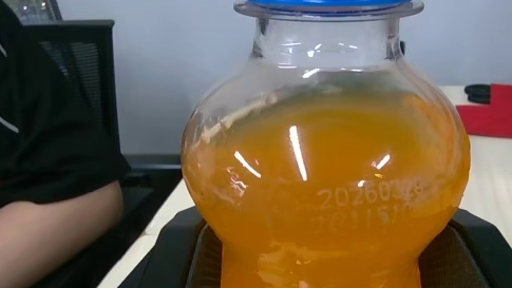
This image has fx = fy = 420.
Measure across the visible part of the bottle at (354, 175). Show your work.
Actual span ≈ 5.2 cm
Endpoints: (184, 175), (468, 175)
Span in pixels = 468 - 184 = 284 px
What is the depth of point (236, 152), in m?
0.07
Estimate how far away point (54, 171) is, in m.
0.44
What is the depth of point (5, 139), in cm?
42.2
